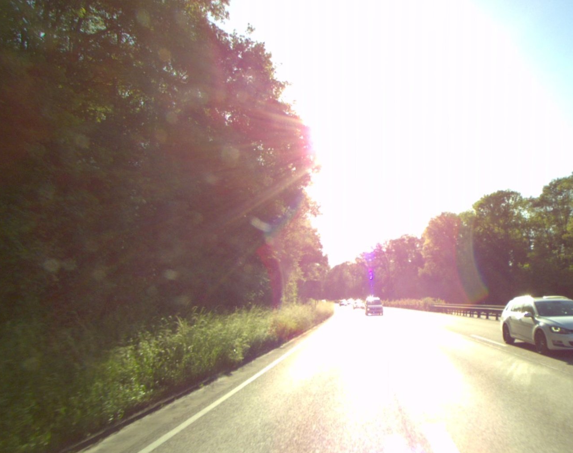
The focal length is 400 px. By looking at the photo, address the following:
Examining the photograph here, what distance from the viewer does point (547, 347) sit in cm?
1055

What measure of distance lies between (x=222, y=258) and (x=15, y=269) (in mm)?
11852

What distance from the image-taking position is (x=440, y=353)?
35.3 feet

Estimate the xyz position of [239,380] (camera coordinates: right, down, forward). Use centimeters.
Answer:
(-99, 337, 883)

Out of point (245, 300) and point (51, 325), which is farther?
point (245, 300)

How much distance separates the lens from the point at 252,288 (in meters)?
24.7

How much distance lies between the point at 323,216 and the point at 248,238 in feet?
74.2

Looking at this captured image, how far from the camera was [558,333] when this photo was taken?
396 inches

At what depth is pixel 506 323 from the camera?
37.4ft

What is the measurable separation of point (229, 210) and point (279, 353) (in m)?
8.23

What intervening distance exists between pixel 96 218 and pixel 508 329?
11649 mm

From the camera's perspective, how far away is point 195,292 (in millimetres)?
16811

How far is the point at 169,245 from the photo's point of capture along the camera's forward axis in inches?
581

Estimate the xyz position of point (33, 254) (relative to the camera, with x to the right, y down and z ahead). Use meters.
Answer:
(-4.85, 0.69, 9.37)

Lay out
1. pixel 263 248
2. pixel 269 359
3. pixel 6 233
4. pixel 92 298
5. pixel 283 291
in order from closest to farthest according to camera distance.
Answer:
pixel 6 233 < pixel 92 298 < pixel 269 359 < pixel 263 248 < pixel 283 291

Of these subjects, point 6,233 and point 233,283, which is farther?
point 233,283

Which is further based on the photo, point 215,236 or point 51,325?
point 215,236

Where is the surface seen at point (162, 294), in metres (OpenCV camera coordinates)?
(-3.96, 2.38, 14.57)

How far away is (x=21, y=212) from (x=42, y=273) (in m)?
1.32

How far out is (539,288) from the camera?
6791 cm

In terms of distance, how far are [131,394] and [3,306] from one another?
407 cm

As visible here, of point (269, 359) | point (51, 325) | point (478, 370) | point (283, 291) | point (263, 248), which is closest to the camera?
point (478, 370)

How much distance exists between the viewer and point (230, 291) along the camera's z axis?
20695mm
